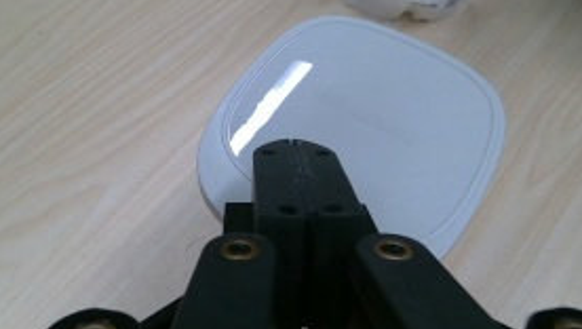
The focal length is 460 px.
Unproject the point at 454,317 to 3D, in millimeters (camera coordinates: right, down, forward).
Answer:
(21, 20, 61)

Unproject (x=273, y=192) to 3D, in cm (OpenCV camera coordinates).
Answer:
(-0.4, 0.6, 8.9)

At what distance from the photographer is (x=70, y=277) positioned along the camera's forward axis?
0.693 feet

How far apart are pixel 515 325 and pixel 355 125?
166mm

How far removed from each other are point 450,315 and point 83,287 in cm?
19.4

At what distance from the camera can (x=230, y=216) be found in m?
0.09

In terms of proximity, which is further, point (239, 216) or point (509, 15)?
point (509, 15)

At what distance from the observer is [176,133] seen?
26.1 centimetres

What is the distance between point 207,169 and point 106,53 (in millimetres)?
219

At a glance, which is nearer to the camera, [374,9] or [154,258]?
[154,258]

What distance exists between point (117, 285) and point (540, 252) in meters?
0.22

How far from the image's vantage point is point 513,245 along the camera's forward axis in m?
0.25

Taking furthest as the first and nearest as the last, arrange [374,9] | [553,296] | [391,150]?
[374,9], [553,296], [391,150]

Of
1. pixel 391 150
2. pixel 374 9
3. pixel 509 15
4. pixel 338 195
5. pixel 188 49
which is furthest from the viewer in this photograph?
pixel 509 15

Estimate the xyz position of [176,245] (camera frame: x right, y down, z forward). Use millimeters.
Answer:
(-58, 41, 225)

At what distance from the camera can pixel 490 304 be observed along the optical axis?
0.23 meters

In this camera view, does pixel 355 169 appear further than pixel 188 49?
No

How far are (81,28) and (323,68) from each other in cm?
23.9

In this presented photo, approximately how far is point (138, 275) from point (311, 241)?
0.514 feet

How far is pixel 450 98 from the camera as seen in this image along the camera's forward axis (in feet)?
0.39

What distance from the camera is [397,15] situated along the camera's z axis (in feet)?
1.07

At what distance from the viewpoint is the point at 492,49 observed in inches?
12.77

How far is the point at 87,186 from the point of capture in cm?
23.8
